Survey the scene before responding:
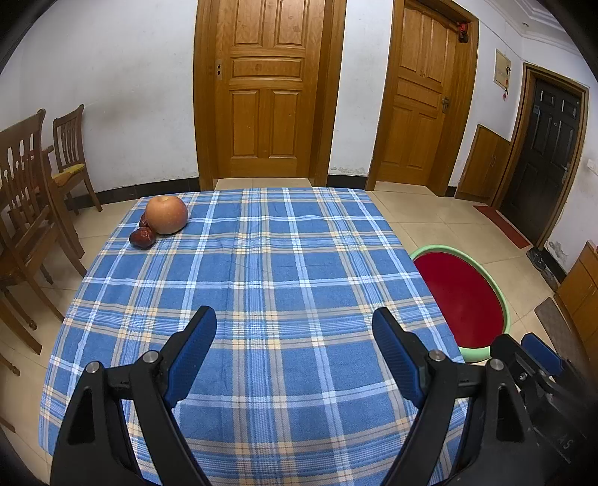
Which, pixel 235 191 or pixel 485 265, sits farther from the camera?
pixel 485 265

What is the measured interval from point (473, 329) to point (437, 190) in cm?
210.6

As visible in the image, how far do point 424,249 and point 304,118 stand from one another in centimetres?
157.6

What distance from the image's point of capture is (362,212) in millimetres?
442

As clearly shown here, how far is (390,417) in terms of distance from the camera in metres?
0.166

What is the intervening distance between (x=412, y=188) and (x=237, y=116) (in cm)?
173.7

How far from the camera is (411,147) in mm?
1840

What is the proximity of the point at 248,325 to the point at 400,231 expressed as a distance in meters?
1.406

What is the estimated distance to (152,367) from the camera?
6.1 cm

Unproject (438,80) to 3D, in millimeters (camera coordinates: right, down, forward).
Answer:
(1314, -1532, 1385)

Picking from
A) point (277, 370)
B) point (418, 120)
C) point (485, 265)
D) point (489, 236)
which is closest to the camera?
point (277, 370)

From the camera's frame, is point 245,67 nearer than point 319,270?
No

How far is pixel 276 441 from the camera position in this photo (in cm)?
14.9

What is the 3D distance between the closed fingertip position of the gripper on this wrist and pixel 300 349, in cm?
12.0

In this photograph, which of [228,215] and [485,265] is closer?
[228,215]

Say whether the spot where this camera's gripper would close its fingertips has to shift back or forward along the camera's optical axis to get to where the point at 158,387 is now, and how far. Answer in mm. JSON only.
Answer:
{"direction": "back", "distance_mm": 75}

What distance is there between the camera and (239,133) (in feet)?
5.266

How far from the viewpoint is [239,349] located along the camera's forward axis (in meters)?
0.220

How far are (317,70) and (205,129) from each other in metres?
0.935

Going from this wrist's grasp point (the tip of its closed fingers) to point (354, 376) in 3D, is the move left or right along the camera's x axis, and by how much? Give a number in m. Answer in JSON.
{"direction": "right", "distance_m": 0.060}

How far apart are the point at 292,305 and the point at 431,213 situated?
6.081 feet

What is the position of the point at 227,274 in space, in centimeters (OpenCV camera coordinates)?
(-9.3, 3.7, 30.0)

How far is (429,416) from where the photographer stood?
0.140 feet

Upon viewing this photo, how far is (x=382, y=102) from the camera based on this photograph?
1.371 metres

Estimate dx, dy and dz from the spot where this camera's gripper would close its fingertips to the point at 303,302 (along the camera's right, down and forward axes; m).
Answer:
(0.009, 0.032, 0.144)

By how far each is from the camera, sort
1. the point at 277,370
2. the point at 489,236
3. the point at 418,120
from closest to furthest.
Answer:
the point at 277,370, the point at 489,236, the point at 418,120

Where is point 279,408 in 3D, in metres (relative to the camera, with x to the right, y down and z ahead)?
(-0.015, 0.149, 0.175)
